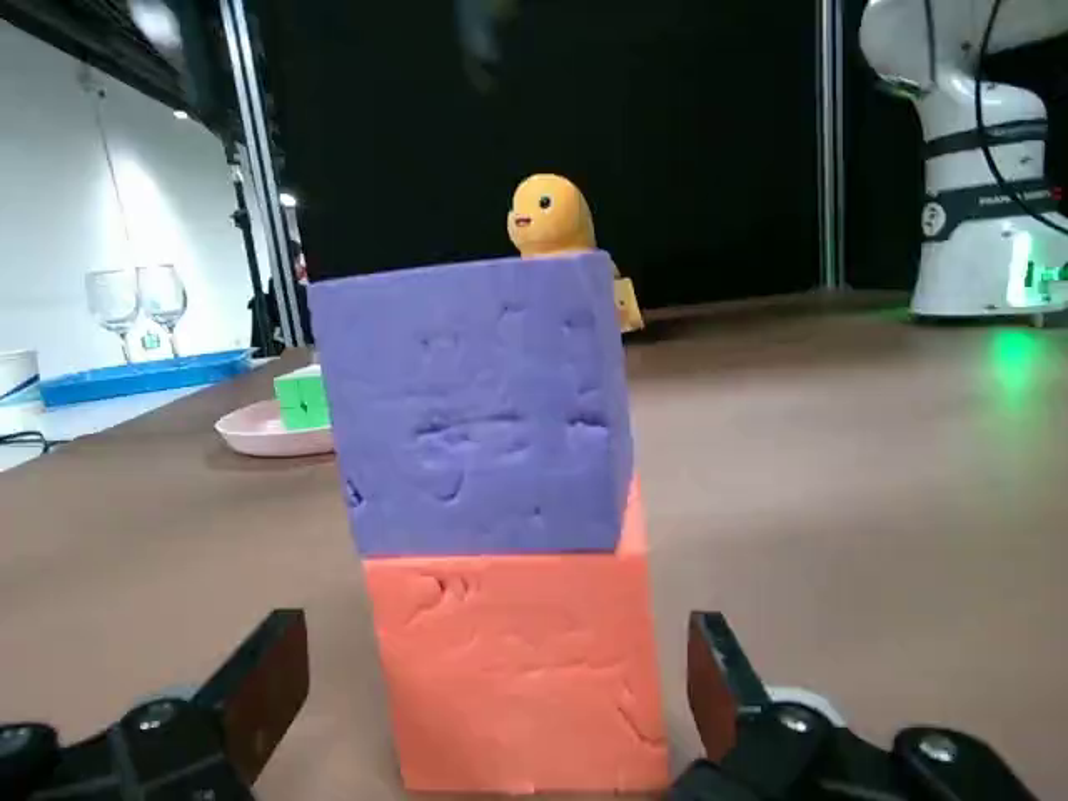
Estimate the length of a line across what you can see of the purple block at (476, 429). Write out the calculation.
True size: about 6.0 cm
Edges: (460, 262), (489, 553)
Size in the image = sqrt((489 - 460)^2 + (553 - 262)^2) = 292 px
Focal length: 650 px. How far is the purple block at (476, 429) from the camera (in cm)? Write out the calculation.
Depth = focal length * true size / size in the image = 650 * 6.0 / 292 = 13.4 cm
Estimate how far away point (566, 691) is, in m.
0.14
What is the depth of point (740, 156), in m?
1.33
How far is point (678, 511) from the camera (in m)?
0.31
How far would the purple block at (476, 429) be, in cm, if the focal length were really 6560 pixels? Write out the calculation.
Depth = focal length * true size / size in the image = 6560 * 6.0 / 292 = 134.8 cm
